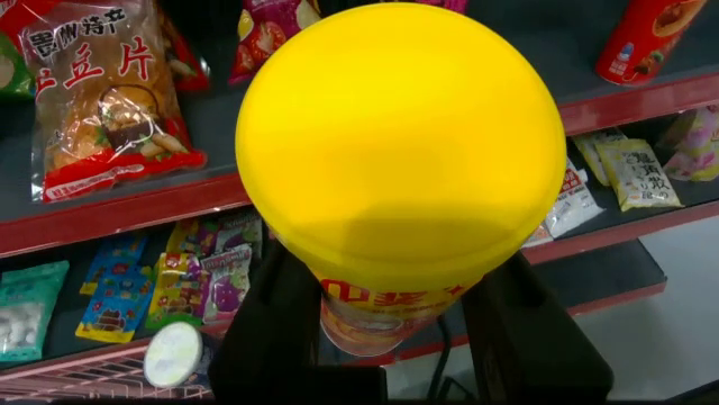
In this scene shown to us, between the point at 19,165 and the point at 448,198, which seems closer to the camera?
the point at 448,198

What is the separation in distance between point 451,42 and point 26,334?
0.971m

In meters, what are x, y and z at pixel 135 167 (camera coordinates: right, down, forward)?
(-0.245, -0.048, 0.396)

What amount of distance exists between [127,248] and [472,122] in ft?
3.114

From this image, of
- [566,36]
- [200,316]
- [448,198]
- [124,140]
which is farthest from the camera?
[200,316]

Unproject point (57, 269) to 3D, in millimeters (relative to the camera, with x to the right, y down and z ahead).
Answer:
(-669, 128, 804)

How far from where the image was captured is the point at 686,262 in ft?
4.299

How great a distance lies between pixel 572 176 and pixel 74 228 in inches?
35.38

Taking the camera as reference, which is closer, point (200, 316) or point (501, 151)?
point (501, 151)

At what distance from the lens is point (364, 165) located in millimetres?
63

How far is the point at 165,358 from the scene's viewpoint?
0.404 metres

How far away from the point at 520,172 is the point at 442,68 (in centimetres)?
2.5

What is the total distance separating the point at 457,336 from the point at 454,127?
3.696 feet

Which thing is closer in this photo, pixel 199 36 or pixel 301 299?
pixel 301 299

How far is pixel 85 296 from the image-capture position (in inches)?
30.87

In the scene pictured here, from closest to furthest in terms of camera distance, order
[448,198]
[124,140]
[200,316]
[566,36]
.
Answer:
[448,198], [124,140], [566,36], [200,316]

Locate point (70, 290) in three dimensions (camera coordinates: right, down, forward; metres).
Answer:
(-0.632, 0.173, 0.793)

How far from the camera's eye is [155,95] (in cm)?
40.4

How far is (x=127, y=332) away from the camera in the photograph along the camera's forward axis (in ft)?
2.421

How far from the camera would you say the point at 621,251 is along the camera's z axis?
118.6 cm

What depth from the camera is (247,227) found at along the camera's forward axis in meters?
0.844

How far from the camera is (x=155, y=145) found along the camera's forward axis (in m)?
0.391

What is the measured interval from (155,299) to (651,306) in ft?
4.912
